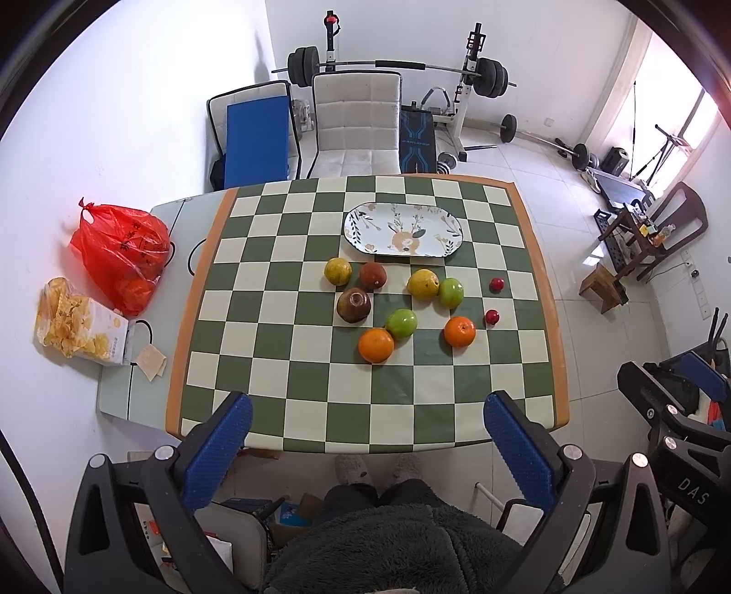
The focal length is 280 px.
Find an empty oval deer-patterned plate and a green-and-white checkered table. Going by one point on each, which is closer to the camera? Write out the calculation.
Empty oval deer-patterned plate: pixel (402, 230), depth ≈ 64.7 cm
Green-and-white checkered table: pixel (283, 411), depth ≈ 49.0 cm
Compare the depths: 49.0 < 64.7
Answer: green-and-white checkered table
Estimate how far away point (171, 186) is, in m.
0.82
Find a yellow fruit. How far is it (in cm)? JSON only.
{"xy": [423, 283], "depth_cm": 54.0}
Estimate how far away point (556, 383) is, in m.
0.51
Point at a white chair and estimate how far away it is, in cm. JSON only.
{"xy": [357, 124], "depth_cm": 112.0}
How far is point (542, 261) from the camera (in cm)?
62.8
